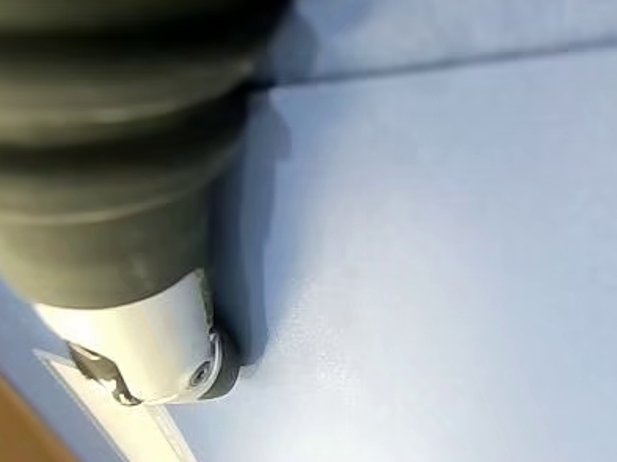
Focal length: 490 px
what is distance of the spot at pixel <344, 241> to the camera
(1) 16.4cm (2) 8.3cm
2
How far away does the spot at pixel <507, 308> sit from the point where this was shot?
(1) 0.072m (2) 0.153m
1
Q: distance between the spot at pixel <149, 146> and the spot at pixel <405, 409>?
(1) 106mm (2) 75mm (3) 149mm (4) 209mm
2
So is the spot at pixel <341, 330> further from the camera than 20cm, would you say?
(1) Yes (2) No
2
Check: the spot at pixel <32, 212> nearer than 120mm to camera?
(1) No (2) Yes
2
